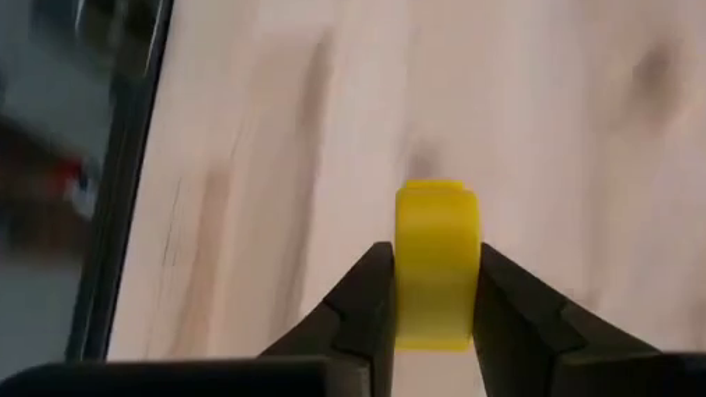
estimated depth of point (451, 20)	8.7 inches.
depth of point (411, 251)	3.6 inches.
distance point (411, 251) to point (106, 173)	8.4 inches.
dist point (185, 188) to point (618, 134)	8.3 inches.
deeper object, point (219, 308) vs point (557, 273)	Point (219, 308).
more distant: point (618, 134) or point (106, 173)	Point (106, 173).
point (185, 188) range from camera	9.3 inches.
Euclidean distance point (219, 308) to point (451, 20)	7.1 inches.
